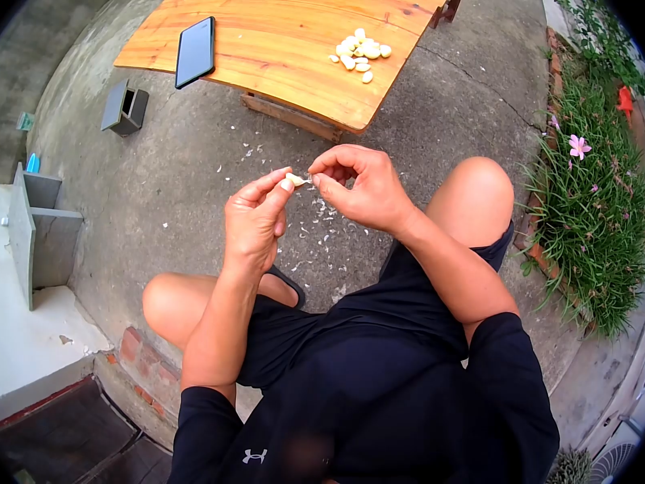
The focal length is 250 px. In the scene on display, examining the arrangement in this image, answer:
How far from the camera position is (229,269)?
29.4cm

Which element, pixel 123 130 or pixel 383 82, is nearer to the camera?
pixel 383 82

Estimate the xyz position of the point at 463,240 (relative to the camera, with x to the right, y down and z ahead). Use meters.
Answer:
(0.215, -0.004, 0.334)

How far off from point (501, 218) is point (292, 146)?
2.246 feet

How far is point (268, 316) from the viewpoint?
0.448 meters

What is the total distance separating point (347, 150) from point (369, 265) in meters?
0.569

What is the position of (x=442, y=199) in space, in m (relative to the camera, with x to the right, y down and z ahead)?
(0.198, -0.071, 0.370)

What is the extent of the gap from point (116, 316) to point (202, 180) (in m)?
0.820

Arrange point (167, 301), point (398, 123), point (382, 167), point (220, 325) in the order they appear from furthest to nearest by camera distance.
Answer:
point (398, 123), point (167, 301), point (220, 325), point (382, 167)

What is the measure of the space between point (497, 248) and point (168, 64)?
64.5 cm

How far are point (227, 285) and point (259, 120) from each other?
723 millimetres

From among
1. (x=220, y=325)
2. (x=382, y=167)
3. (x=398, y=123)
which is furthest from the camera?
(x=398, y=123)

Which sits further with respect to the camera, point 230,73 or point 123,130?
point 123,130

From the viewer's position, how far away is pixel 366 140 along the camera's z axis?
30.86 inches

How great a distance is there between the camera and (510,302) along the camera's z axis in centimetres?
27.7

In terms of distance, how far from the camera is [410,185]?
2.523 ft

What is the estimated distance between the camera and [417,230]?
0.282 meters

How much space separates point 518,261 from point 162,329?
1.096 m

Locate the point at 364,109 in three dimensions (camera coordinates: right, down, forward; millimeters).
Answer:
(53, -163, 272)

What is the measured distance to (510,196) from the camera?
307 millimetres

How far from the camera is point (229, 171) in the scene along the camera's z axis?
2.715ft

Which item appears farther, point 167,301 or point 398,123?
point 398,123

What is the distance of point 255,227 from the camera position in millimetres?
286
